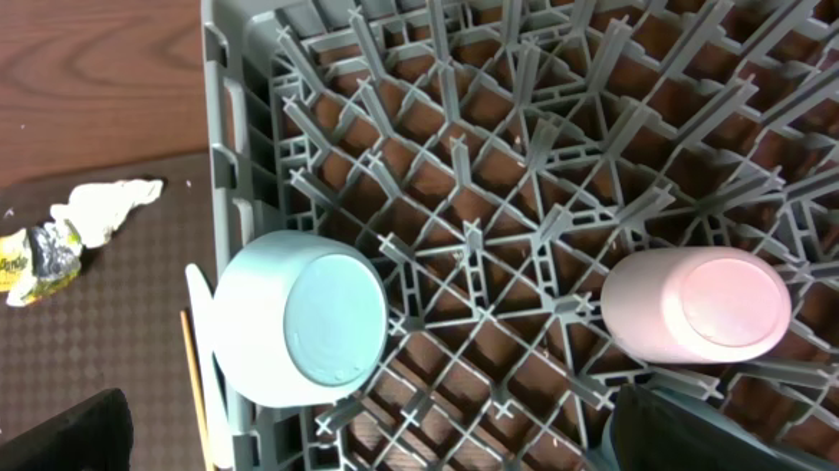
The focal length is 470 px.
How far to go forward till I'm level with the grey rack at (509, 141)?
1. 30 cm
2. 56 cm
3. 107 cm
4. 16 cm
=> 1. 30 cm
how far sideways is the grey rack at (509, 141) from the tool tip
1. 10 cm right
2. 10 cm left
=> 1. 10 cm right
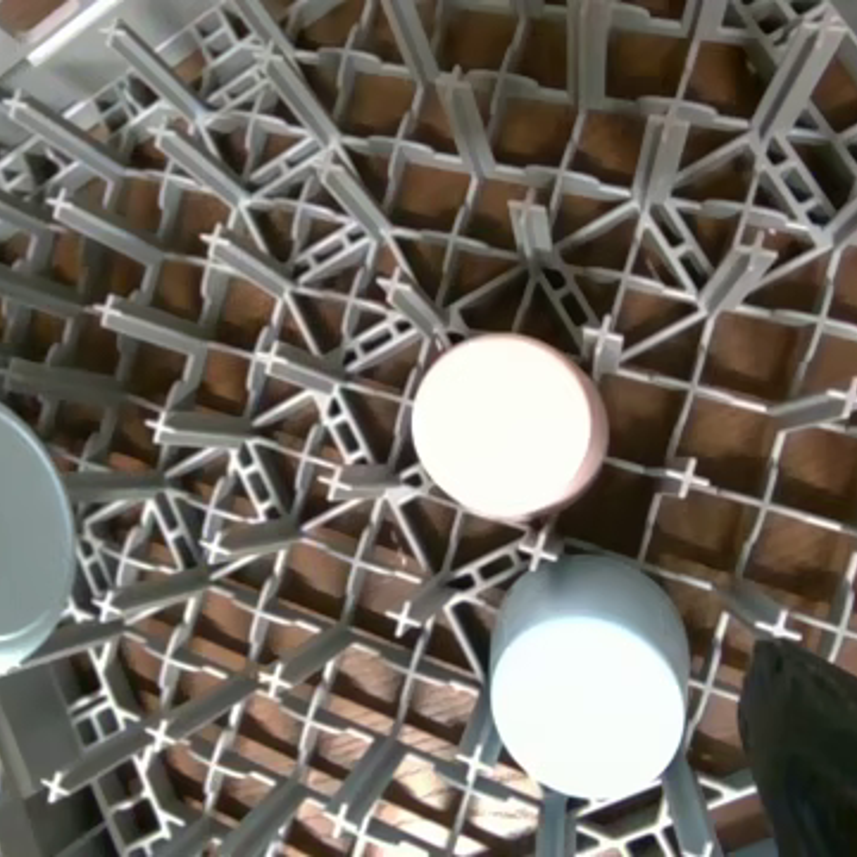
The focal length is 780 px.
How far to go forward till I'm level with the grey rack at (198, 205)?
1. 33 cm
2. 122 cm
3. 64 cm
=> 1. 33 cm
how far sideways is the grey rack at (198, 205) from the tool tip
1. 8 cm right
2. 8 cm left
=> 2. 8 cm left
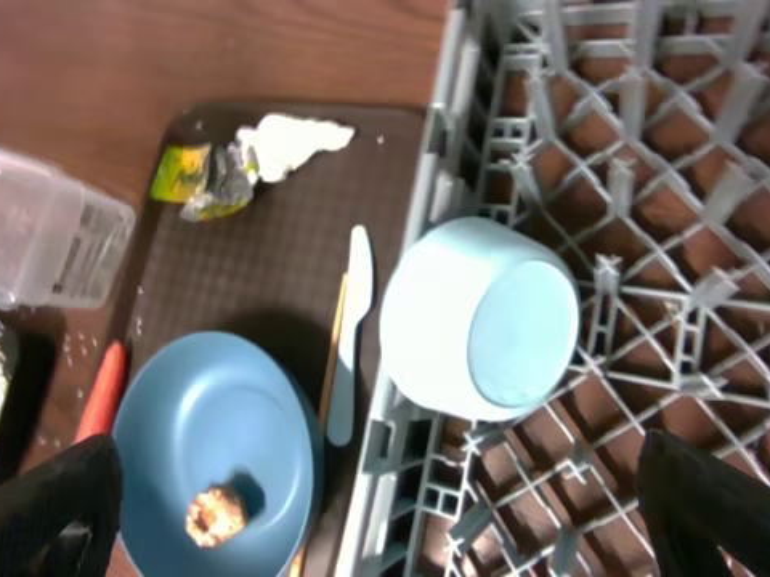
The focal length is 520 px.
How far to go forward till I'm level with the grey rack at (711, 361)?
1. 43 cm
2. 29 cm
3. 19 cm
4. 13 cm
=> 3. 19 cm
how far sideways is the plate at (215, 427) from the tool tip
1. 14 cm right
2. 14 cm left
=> 2. 14 cm left
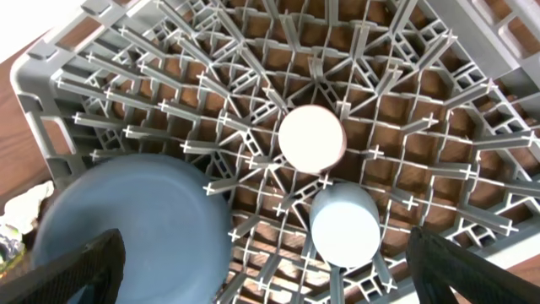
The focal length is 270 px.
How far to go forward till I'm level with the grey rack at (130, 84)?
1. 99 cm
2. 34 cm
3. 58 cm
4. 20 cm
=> 2. 34 cm
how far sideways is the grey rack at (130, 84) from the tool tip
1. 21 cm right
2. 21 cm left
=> 2. 21 cm left
